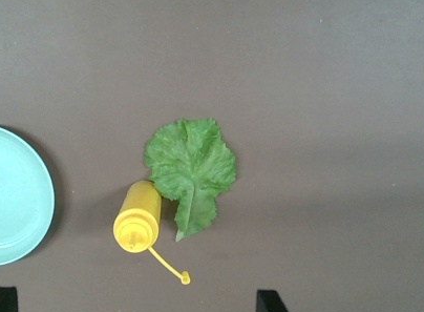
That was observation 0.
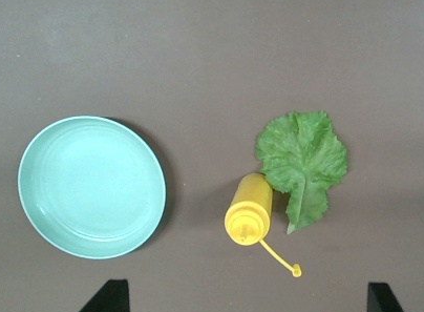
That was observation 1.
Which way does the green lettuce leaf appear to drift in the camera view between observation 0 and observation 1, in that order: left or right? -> right
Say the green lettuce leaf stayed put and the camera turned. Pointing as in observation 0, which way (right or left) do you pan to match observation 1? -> left
